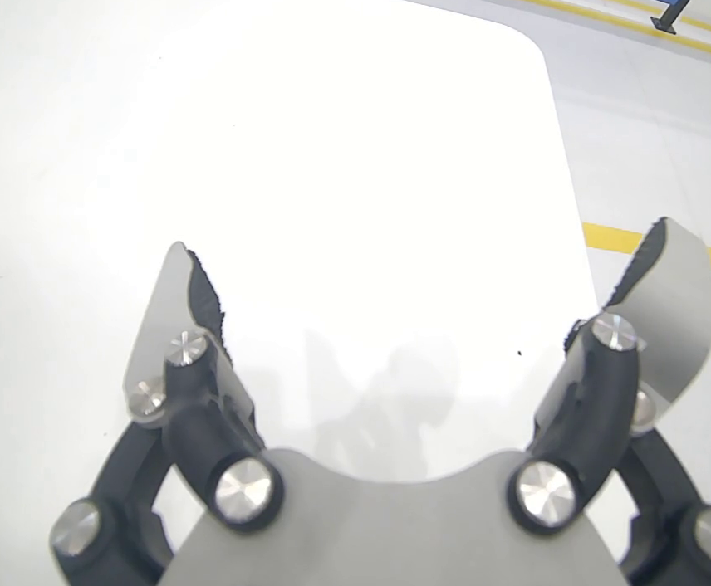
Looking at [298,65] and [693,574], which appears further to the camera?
[298,65]

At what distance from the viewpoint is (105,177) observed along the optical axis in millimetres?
246

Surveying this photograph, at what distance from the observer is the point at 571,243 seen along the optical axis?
0.244 meters

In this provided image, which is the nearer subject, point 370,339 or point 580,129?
point 370,339

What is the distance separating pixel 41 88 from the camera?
0.273 meters

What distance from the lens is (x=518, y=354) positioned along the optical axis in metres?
0.212

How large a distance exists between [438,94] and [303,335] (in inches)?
8.81

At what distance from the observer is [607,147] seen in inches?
54.00

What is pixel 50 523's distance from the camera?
17.4cm

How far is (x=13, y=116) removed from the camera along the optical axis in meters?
0.260

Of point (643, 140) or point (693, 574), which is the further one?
point (643, 140)

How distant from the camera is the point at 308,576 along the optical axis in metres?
0.056

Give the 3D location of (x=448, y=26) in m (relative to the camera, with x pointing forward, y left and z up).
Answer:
(0.341, -0.089, 0.258)

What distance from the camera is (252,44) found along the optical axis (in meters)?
0.312

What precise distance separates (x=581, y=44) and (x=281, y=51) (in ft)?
6.750

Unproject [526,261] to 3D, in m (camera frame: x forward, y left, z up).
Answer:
(0.237, -0.106, 0.018)

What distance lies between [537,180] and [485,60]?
14.4 centimetres

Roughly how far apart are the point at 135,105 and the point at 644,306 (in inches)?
12.57

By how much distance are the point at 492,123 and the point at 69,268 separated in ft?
0.961

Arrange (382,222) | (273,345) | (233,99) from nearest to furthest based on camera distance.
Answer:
(273,345) < (382,222) < (233,99)

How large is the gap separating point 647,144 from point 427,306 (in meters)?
1.737

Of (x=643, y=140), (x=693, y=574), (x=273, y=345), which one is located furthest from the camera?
(x=643, y=140)

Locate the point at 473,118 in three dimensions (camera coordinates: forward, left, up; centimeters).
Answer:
(29.1, -9.3, 13.7)
